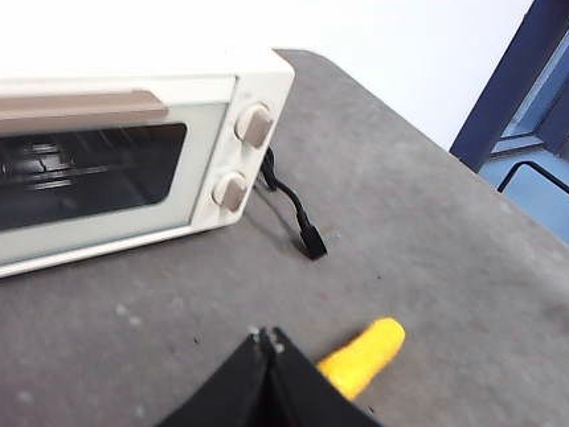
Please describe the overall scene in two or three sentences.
A white appliance with a windowed door, a handle and two dials stands on a dark grey surface, and a short black cable lies beside it. A yellow elongated object rests in the foreground, partly hidden by the dark gripper. A pale wall and some blue structures can be seen in the background.
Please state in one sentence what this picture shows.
The picture shows a white toaster oven on a dark grey surface, with a yellow elongated object close to the dark gripper at the bottom edge.
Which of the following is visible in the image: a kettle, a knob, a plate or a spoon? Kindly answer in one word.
Knob
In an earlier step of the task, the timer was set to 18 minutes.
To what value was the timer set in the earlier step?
The timer was set to 18 minutes.
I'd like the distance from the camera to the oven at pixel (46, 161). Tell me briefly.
Roughly 42.2 cm from the viewpoint.
